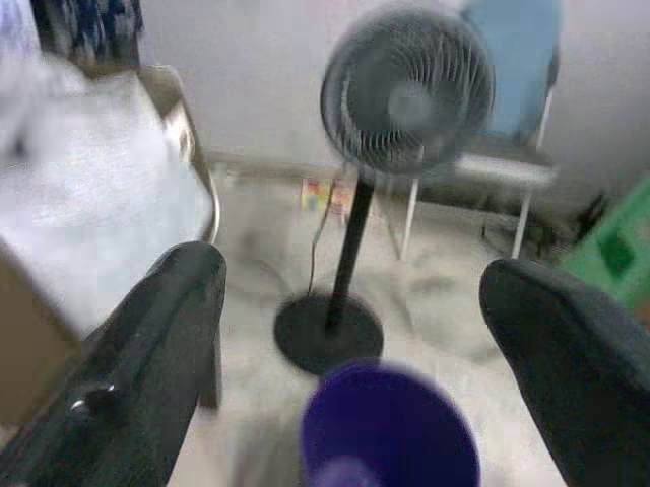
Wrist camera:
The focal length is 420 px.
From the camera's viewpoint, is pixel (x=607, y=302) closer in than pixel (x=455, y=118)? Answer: Yep.
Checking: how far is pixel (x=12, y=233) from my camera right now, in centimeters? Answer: 22.0 centimeters.
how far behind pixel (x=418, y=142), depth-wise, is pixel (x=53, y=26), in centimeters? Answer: 20.2 centimeters.
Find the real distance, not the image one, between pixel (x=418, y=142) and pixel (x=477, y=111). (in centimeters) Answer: 9.7 centimeters.
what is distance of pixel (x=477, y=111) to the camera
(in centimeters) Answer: 62.1 centimeters.
